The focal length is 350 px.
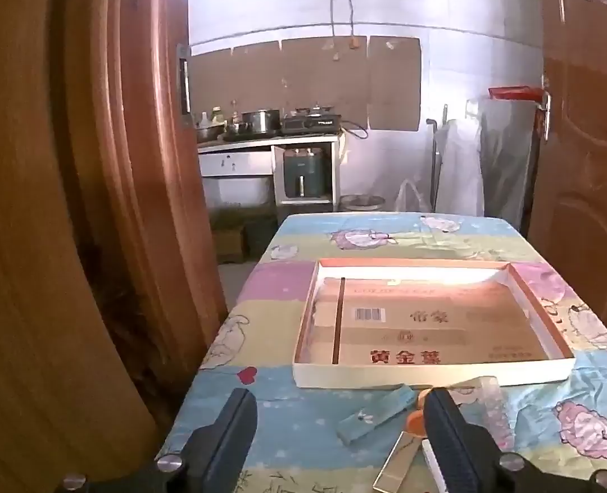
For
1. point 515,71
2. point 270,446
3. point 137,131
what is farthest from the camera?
point 515,71

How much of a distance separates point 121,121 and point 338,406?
1.077 ft

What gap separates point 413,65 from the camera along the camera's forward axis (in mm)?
1948

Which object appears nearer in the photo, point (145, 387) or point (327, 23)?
point (145, 387)

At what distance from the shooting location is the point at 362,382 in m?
0.308

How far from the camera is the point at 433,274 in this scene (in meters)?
0.485

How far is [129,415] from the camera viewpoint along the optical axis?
248 millimetres

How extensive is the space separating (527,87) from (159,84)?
183.4 centimetres

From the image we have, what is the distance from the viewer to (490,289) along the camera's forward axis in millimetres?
448

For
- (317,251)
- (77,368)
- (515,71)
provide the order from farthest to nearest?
(515,71)
(317,251)
(77,368)

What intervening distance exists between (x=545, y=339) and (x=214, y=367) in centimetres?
39.1

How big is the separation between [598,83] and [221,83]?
7.121 feet

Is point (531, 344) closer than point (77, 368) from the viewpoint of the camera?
No

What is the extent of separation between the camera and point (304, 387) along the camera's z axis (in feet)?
1.048

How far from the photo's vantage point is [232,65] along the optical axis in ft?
6.946

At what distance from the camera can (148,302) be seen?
0.313 meters

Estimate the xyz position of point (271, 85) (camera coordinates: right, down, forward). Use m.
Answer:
(-0.233, -1.090, 2.135)

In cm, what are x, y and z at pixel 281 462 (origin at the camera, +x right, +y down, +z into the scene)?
(-2.2, 17.3, 24.0)

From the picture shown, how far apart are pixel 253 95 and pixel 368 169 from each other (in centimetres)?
93.1

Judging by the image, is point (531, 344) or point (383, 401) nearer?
point (383, 401)

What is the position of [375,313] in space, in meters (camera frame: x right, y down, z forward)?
(0.089, 0.081, 0.413)

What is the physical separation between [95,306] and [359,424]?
0.800ft

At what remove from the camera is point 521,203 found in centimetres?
125.3
